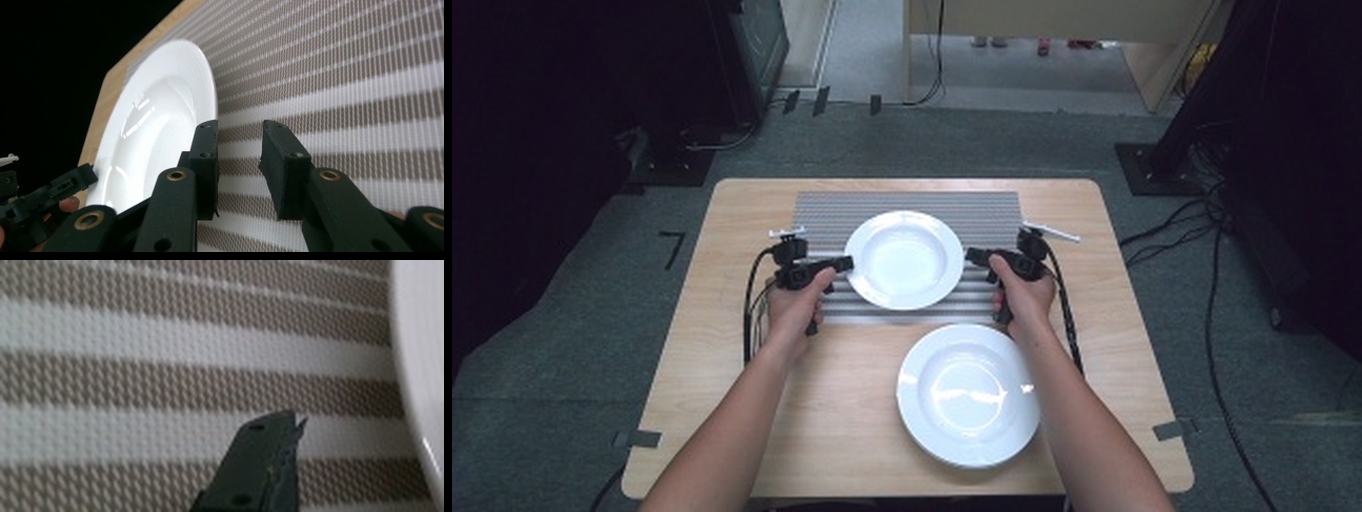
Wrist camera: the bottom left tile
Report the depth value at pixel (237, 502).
2.9 inches
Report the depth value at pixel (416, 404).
3.6 inches
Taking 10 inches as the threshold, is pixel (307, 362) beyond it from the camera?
Nope
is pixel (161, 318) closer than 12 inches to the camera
Yep
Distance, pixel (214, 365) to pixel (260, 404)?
0.5 inches
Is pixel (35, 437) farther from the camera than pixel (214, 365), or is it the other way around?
Pixel (214, 365)
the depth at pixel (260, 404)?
5.2 inches
